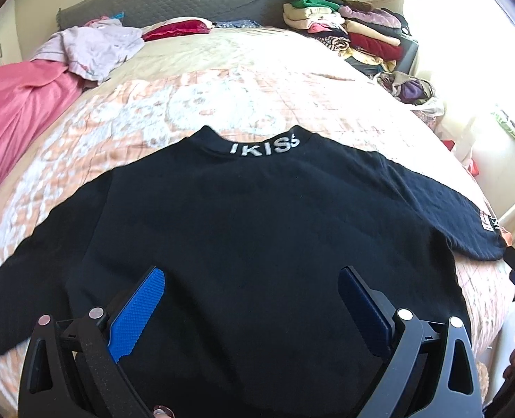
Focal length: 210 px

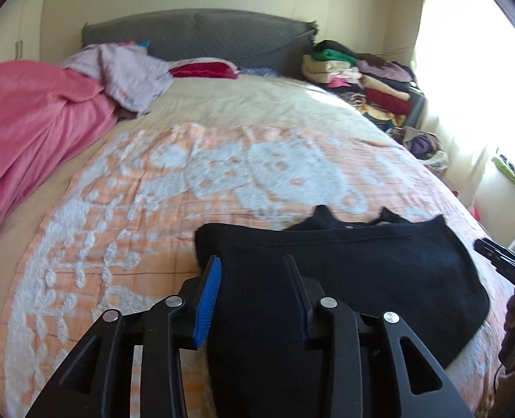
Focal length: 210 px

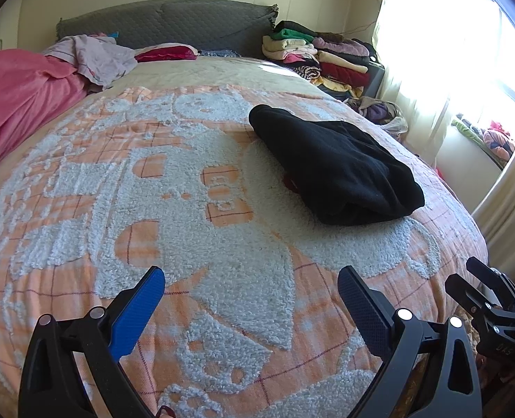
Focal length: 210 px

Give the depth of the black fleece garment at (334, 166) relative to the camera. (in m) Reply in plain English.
0.199 metres, roughly.

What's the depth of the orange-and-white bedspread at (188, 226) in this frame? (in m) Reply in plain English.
About 0.193 metres from the camera.

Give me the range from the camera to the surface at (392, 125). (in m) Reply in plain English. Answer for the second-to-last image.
Estimated at 1.423 metres.

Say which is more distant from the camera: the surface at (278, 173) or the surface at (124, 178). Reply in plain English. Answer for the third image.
I'd go with the surface at (278, 173).

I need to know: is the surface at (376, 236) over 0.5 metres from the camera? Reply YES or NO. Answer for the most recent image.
NO.

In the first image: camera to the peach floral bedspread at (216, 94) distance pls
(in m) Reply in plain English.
Maybe 0.368 metres.

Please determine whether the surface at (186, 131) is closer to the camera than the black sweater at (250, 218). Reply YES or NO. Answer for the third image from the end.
NO.

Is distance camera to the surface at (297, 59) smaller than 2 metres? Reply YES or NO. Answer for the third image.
YES.

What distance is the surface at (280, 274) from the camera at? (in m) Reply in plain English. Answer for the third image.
I'd estimate 0.172 metres.

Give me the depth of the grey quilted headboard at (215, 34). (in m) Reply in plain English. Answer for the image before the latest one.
The grey quilted headboard at (215, 34) sits about 1.317 metres away.

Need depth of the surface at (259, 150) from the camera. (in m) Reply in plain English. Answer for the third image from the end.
About 0.251 metres.

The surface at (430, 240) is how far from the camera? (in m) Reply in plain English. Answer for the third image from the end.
0.185 metres from the camera.

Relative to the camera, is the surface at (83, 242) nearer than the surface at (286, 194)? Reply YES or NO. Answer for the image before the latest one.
YES.

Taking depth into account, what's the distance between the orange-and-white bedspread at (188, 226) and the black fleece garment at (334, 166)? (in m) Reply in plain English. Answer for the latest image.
I'd say 0.152 metres.

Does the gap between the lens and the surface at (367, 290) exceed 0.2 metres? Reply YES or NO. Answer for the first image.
NO.

